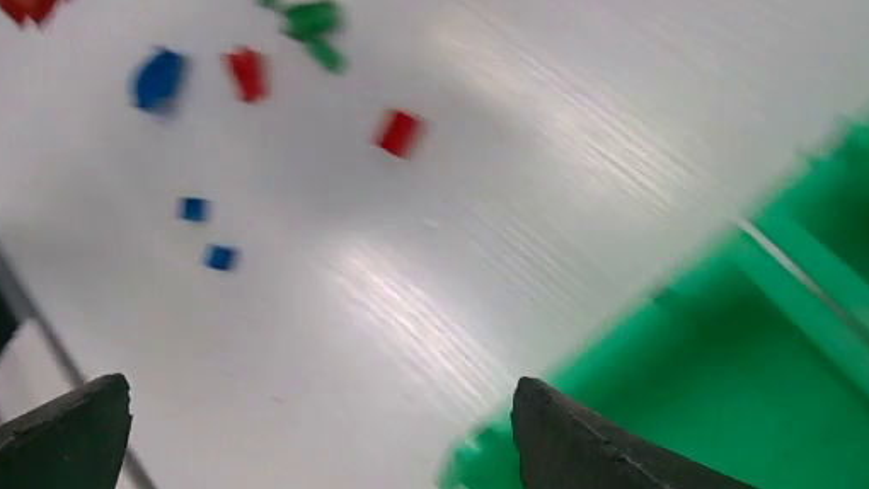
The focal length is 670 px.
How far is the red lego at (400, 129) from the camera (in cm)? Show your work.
Physical size: about 2.4 cm
Edge pixels: (389, 152), (408, 114)
Size in the image = sqrt((408 - 389)^2 + (152 - 114)^2) = 42 px
Depth = focal length * physical size / size in the image = 670 * 2.4 / 42 = 38.3 cm
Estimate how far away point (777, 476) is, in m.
0.288
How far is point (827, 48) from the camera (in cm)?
28.6
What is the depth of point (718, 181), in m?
0.307
